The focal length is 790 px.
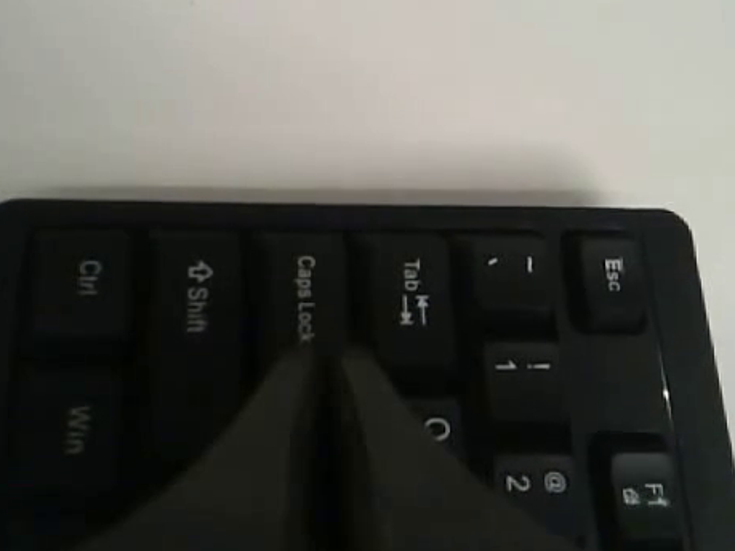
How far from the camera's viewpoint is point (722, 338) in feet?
0.566

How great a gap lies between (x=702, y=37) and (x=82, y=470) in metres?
0.166

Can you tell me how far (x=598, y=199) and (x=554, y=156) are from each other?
0.043 ft

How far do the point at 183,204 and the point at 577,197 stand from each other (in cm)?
8.5

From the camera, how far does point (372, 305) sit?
139 millimetres

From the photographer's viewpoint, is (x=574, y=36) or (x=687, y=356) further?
(x=574, y=36)

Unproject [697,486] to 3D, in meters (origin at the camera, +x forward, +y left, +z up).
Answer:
(0.144, -0.056, -0.036)

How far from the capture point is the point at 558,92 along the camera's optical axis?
18.0 cm

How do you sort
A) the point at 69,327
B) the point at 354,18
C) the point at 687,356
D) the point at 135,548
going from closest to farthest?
the point at 135,548, the point at 69,327, the point at 687,356, the point at 354,18

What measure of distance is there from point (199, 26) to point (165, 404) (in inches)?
3.29

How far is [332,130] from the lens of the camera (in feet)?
0.545

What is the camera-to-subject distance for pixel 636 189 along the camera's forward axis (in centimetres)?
17.7

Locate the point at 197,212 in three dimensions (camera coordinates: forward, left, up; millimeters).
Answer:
(141, 31, 11)

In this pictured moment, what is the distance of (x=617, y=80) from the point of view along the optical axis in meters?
0.184

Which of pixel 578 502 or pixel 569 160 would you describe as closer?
pixel 578 502

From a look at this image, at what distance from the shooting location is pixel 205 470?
79 mm

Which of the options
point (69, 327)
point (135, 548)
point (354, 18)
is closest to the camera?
point (135, 548)

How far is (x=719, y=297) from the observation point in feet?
0.574

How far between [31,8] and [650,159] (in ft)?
0.453

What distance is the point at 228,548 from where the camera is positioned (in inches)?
2.48

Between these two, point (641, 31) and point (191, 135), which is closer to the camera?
point (191, 135)

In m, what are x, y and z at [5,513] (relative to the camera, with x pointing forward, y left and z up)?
(0.122, 0.056, -0.037)

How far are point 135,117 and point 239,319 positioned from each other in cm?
5.3
